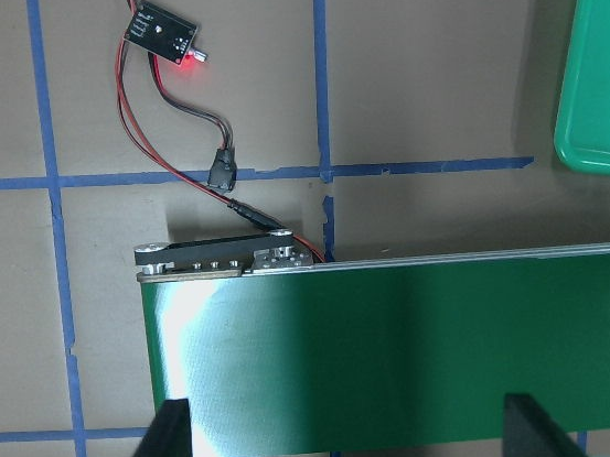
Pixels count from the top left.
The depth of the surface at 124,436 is 48.4 cm.
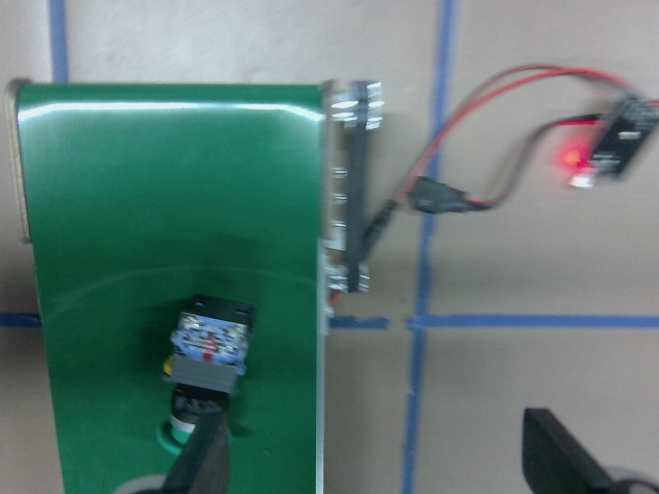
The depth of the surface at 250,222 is 25.4 cm.
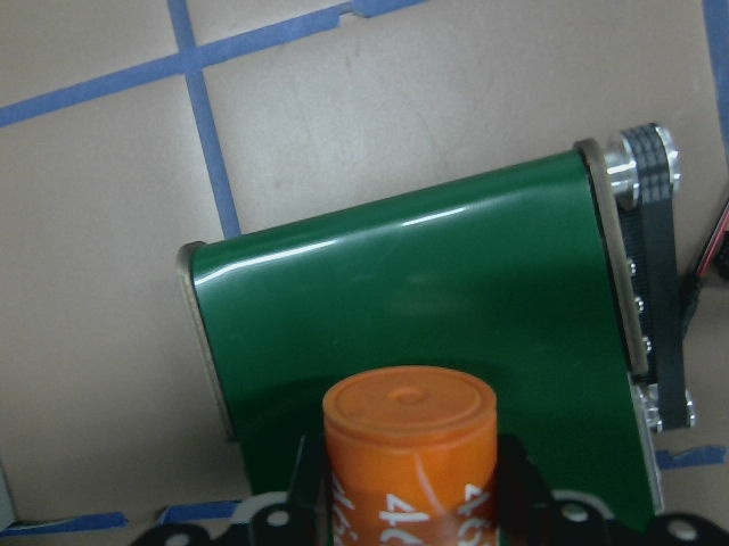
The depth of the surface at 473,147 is 24.9 cm.
